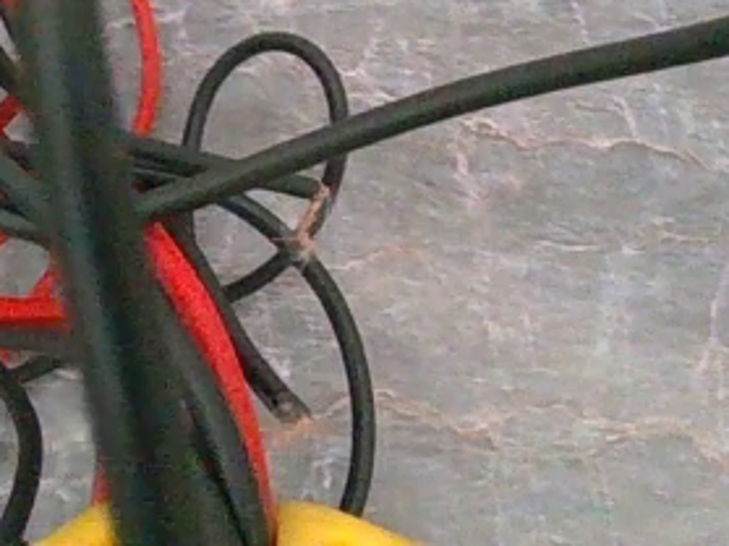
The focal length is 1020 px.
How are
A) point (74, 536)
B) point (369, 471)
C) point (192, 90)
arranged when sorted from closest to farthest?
point (74, 536)
point (369, 471)
point (192, 90)

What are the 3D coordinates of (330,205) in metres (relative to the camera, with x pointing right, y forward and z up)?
(-0.006, 0.184, 0.012)

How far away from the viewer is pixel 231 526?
84mm

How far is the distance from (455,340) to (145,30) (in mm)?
81

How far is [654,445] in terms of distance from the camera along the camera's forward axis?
0.184 m

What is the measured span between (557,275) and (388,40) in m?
0.054

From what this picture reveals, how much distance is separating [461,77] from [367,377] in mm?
62

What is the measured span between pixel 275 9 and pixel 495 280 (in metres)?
0.066

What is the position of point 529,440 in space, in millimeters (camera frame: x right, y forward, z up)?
(28, 182, -28)

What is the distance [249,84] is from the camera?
19.1cm

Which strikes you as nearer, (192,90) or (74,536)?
(74,536)

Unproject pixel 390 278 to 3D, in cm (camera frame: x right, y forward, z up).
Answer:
(0.4, 18.6, -0.1)

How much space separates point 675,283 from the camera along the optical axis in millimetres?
190

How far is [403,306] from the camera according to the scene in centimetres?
18.5

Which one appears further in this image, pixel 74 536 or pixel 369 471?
pixel 369 471

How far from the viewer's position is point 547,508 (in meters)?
0.180

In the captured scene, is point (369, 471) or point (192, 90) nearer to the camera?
point (369, 471)

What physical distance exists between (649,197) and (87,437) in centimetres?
10.9

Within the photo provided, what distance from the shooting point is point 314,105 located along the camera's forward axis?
0.626 feet

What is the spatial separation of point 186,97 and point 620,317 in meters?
0.088

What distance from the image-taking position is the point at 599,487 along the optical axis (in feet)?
0.596

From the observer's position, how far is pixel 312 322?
18.3 centimetres

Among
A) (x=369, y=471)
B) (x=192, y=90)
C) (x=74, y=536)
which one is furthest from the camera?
(x=192, y=90)
